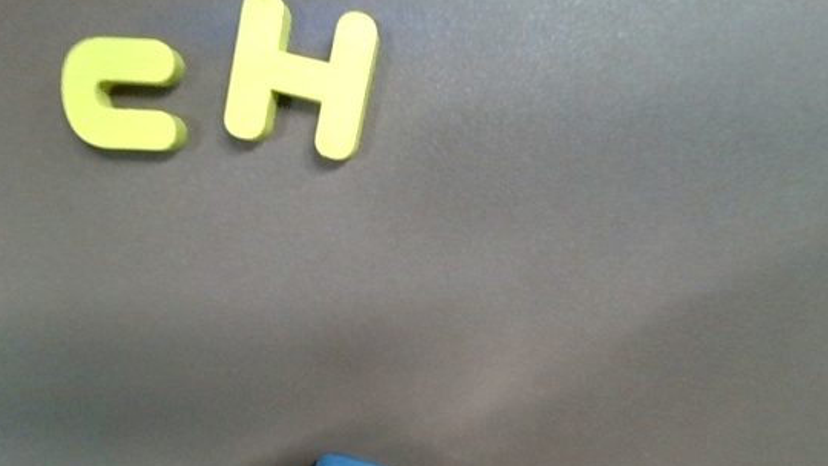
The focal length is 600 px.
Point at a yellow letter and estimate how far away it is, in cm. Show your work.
Position in the image: (267, 71)
Opposite edges: (233, 60), (368, 88)
Apparent size = sqrt((368 - 233)**2 + (88 - 60)**2) = 138 px
True size ~ 3.0 cm
Distance = focal length * true size / apparent size = 600 * 3.0 / 138 = 13.0 cm
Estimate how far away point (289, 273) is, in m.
0.15
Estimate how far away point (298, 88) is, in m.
0.13
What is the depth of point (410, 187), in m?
0.14
